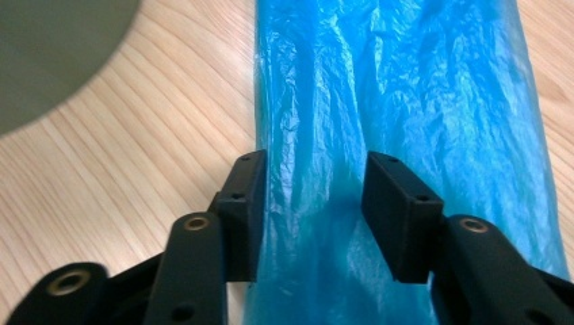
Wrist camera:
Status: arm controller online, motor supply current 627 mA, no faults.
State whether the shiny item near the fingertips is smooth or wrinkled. Wrinkled
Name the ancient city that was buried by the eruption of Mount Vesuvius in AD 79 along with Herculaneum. Pompeii
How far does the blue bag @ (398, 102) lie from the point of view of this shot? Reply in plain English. 12.2 cm, roughly.
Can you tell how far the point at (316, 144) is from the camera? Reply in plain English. The point at (316, 144) sits about 11.6 cm away.
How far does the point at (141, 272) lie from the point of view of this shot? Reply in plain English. Close to 6.2 cm.
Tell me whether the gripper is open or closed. Open
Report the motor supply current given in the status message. The motor supply current is 627 mA.
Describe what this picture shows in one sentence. A black two-fingered gripper is positioned over a shiny blue plastic bag on a light wood-grain surface, with part of a rounded grey-green object at the upper left.
